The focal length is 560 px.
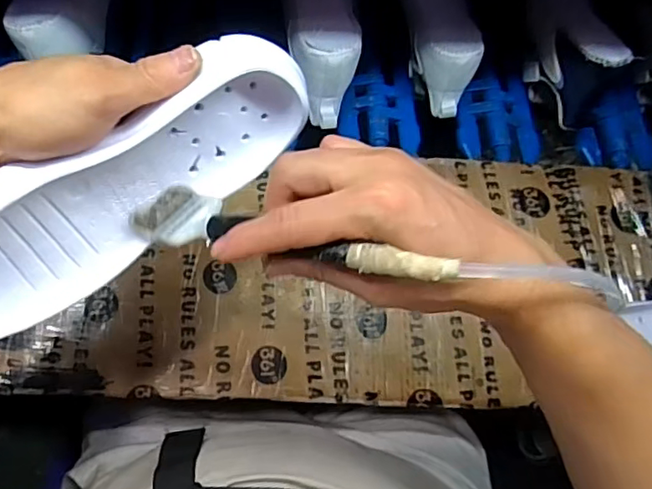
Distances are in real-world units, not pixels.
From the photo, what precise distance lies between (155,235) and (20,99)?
0.105m

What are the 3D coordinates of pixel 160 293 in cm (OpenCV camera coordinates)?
(-15.8, 4.7, 51.7)

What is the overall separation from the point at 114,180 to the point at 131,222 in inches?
1.16

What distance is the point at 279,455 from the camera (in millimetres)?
438

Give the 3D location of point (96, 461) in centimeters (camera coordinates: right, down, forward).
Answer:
(-21.8, 20.6, 51.7)

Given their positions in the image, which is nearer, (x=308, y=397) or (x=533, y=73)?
(x=308, y=397)

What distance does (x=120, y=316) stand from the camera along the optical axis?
1.653 feet

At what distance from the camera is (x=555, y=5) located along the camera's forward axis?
2.208 feet

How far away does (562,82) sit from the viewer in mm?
648

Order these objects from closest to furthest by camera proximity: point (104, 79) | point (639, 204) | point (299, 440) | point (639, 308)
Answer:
point (104, 79)
point (299, 440)
point (639, 308)
point (639, 204)

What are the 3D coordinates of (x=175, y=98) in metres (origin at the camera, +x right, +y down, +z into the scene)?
(-0.081, -0.079, 0.289)

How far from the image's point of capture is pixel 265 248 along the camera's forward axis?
276 millimetres

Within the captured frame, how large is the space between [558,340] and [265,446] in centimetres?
24.9

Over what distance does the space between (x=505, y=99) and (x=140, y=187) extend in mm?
513

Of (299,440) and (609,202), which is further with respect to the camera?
(609,202)

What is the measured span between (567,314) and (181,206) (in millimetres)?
208

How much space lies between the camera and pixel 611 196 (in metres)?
0.654

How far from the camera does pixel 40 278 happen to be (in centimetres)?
30.2

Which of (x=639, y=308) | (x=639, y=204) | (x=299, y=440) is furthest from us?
(x=639, y=204)

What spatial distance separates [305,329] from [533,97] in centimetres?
42.1

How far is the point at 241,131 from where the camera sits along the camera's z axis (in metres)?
0.336

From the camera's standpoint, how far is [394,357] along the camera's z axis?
0.552 meters

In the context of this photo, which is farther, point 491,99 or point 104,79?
point 491,99
